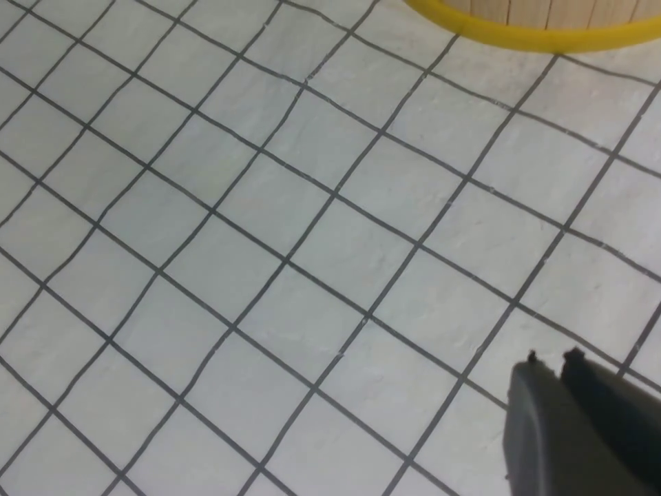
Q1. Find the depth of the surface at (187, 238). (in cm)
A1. 31.5 cm

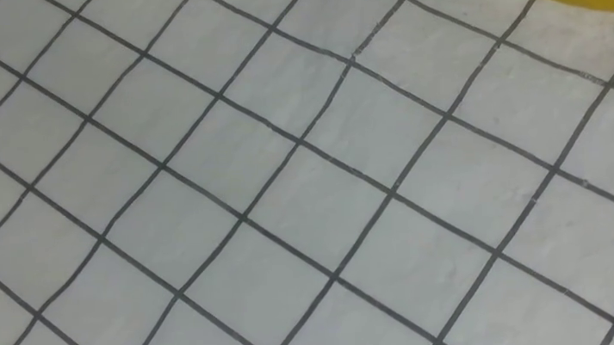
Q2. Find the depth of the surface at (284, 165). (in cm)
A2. 33.4 cm

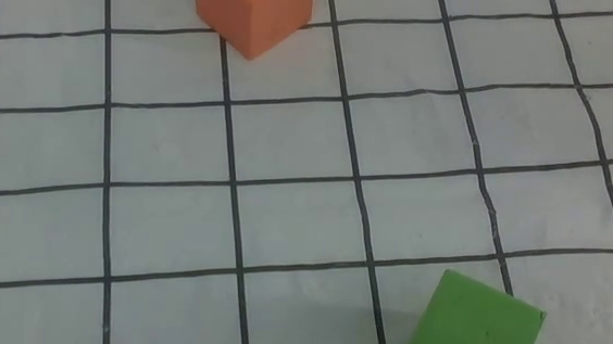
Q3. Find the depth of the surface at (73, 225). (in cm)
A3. 36.0 cm

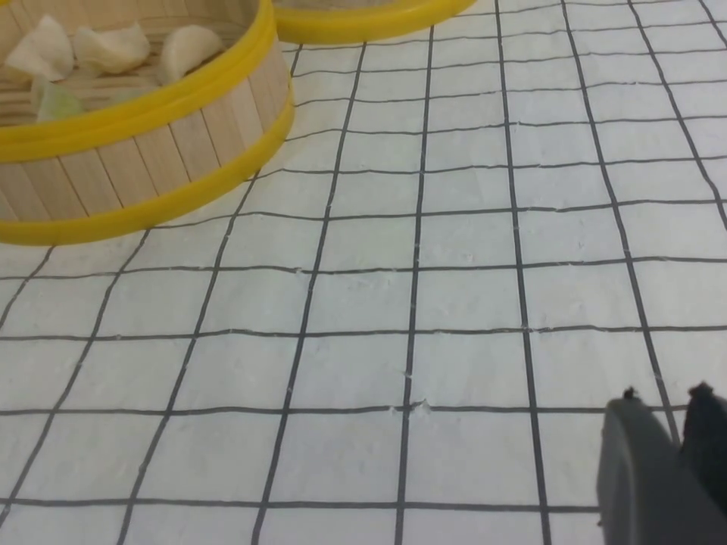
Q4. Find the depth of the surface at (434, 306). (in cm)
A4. 31.0 cm

